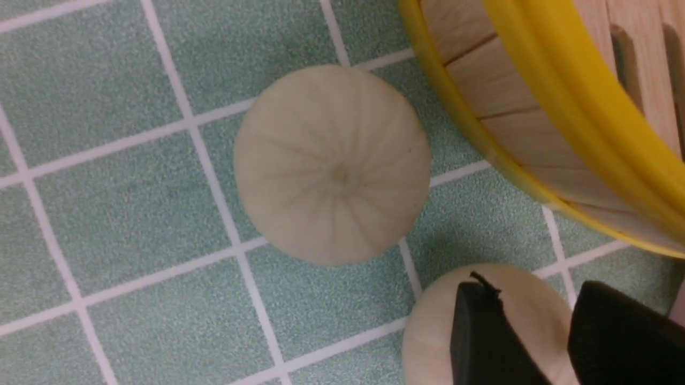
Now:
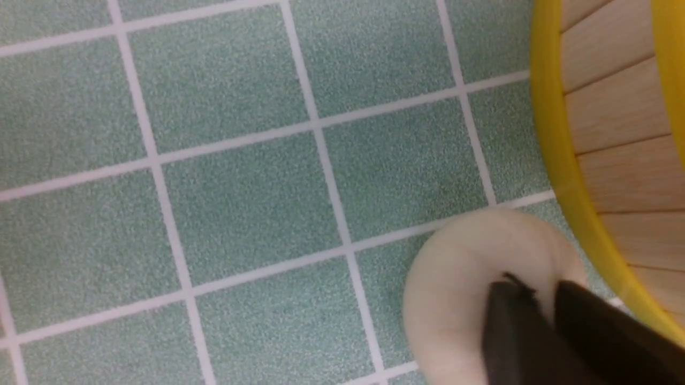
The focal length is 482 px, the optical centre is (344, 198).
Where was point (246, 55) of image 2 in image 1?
out of view
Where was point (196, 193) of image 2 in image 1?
[19, 71]
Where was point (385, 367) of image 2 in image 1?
[241, 240]
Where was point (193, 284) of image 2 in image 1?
[29, 167]
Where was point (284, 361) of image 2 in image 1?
[134, 239]
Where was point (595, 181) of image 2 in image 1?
[438, 27]
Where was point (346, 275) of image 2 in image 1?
[192, 150]
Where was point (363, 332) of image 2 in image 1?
[215, 207]
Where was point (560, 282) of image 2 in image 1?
on the gripper
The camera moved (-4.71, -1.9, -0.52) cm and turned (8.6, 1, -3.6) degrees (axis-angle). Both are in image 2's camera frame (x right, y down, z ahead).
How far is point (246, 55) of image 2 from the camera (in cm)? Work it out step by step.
Match in image 1: out of view, so can't triangulate
Depth ≈ 14.6 cm
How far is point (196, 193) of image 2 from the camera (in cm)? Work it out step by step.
Match in image 1: (19, 71)
Lens distortion: small
Corrected for the turn = (19, 71) rotated by (-8.6, -1, 3.6) degrees = (23, 125)
Disparity in x = 23 - 196 = -173 px
Pixels from centre = 23 - 344 = -321 px
Depth = (focal length * move right - pixels from centre * move ahead) / disparity = (482 * (-4.71) - (-321) * (-0.52)) / (-173) = (-2270.22 - 166.92) / (-173) = -2437.14 / (-173) = 14.1 cm
